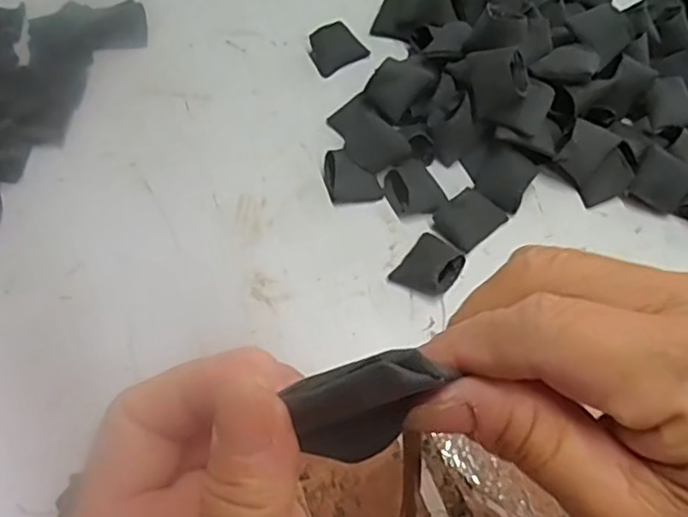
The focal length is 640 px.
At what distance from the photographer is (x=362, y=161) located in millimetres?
455

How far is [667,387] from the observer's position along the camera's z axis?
122mm

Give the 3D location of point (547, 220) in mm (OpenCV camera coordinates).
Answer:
(143, -27, 450)

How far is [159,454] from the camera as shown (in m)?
0.152

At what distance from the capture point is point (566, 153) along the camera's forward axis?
1.444 ft

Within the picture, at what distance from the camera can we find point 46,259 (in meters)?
0.443

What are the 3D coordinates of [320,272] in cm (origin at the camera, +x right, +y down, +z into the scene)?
(-1.6, 0.9, 43.1)

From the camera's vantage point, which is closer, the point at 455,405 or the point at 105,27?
the point at 455,405

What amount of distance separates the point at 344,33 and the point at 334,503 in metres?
0.368

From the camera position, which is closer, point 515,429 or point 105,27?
point 515,429

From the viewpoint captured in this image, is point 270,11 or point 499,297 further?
point 270,11

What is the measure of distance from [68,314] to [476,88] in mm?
310

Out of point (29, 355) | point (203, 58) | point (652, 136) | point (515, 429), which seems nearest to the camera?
point (515, 429)

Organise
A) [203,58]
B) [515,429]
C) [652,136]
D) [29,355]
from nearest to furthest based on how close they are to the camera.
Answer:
1. [515,429]
2. [29,355]
3. [652,136]
4. [203,58]

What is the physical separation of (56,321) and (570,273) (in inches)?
14.27

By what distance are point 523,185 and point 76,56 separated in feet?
1.218

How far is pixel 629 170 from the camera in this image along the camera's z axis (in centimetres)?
45.0

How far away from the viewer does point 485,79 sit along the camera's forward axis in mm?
427

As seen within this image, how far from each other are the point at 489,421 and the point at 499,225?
319 millimetres

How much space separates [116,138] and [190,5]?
156 mm

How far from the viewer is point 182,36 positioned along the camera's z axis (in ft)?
1.799

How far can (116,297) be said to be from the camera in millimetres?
425

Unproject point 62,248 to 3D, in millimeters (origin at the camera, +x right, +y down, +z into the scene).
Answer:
(-197, -7, 449)
